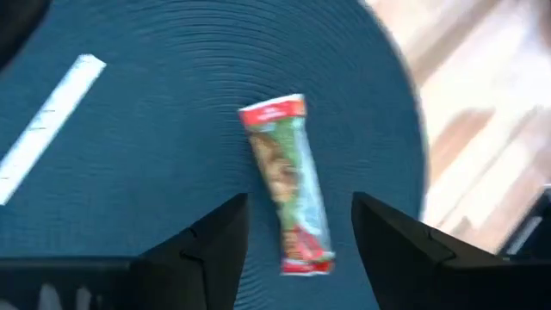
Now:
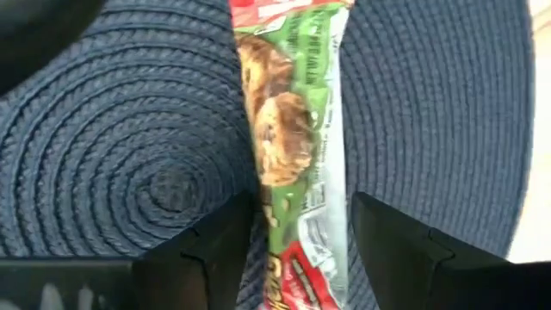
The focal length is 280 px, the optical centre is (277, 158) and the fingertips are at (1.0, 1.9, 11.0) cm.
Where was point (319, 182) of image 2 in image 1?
[304, 192]
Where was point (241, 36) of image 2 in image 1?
[251, 131]
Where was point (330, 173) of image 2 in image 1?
[308, 187]
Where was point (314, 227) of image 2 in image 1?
[307, 215]
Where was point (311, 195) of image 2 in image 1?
[300, 199]
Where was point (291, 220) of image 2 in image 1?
[292, 213]
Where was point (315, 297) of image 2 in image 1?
[313, 247]
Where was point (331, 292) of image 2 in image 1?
[321, 244]
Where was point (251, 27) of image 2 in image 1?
[256, 126]
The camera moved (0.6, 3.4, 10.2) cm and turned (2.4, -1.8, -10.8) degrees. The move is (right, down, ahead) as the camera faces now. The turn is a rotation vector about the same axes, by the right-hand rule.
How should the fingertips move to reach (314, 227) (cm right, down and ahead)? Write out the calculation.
Match in image 1: (307, 215)
Lens distortion: small, but the shift is too small to rely on once the turn is undone
Depth: about 9.5 cm
Right of the camera = (x - centre x) * depth / focal length = (314 - 277) * 9.5 / 280 = 1.3 cm
Down from the camera = (y - centre y) * depth / focal length = (227 - 158) * 9.5 / 280 = 2.3 cm
From the fingertips = (right, down, depth) - fingertips = (1.3, 2.3, 9.5) - (1.0, 1.9, 11.0) = (0.3, 0.4, -1.5) cm
Would closing now pinch that exact spot? yes
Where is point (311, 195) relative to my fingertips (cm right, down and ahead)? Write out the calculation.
Match in image 1: (300, 199)
Lens distortion: small, but the shift is too small to rely on once the turn is undone
Depth: about 9.3 cm
Right of the camera = (x - centre x) * depth / focal length = (311 - 277) * 9.3 / 280 = 1.1 cm
Down from the camera = (y - centre y) * depth / focal length = (195 - 158) * 9.3 / 280 = 1.2 cm
From the fingertips = (right, down, depth) - fingertips = (1.1, 1.2, 9.3) - (1.0, 1.9, 11.0) = (0.1, -0.7, -1.7) cm
Would closing now pinch that exact spot? maybe
